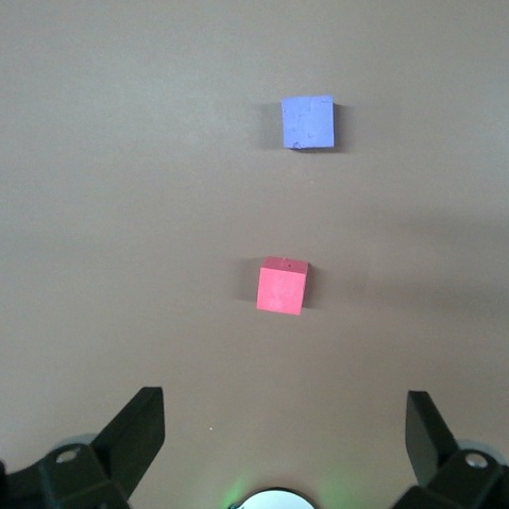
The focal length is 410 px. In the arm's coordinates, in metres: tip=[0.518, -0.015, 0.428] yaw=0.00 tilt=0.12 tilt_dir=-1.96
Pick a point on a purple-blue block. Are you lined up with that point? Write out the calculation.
Purple-blue block: pixel (306, 115)
Where the gripper would land: (318, 241)
Offset right in the image ≈ -0.010 m
Offset up in the image ≈ 0.165 m
Image right, in the arm's axes = (cos(yaw), sin(yaw)) = (cos(0.00), sin(0.00)) = (1.000, 0.000)
Image up, in the arm's axes = (-sin(yaw), cos(yaw)) = (0.000, 1.000)
Move = offset right × image right + offset up × image up = -0.010 × (1.000, 0.000) + 0.165 × (0.000, 1.000) = (-0.010, 0.165) m
Target = tip + move = (0.518, -0.015) + (-0.010, 0.165) = (0.508, 0.150) m
Distance to move = √((-0.010)² + 0.165²) = 0.165 m
Lined up (within 0.02 m)? 0.165 ≥ 0.02, so no
